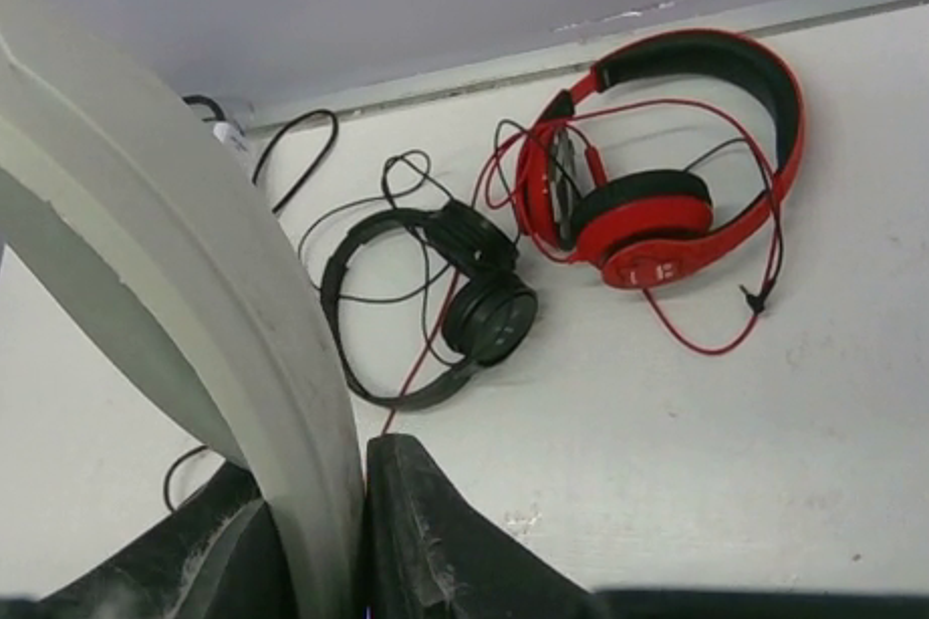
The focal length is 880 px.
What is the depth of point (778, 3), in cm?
62.8
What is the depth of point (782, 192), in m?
0.553
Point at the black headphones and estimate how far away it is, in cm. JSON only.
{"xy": [494, 303], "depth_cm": 59.1}
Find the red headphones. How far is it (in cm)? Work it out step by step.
Pixel: (629, 226)
Edges: (555, 247), (780, 61)
Size in pixels = sqrt((780 - 555)^2 + (247 - 61)^2) = 292 px
True size ≈ 19.2 cm
Distance from the camera = focal length * true size / size in pixels = 880 * 19.2 / 292 = 57.9 cm
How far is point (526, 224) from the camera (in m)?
0.594
